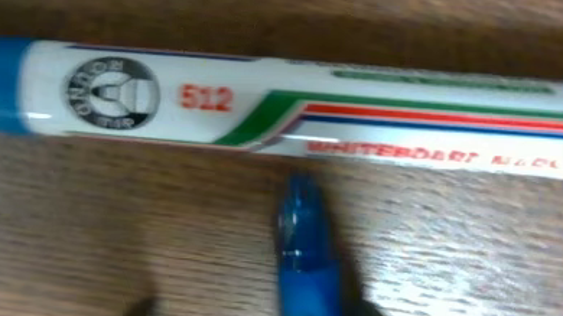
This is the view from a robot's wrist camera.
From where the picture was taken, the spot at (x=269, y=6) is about 0.078 meters away.
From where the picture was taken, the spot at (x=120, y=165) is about 0.086 meters away.
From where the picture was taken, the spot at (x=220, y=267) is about 0.094 meters away.
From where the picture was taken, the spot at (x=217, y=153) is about 0.086 meters away.
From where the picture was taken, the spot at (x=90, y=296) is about 0.095 meters away.
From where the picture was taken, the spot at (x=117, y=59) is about 0.068 meters away.
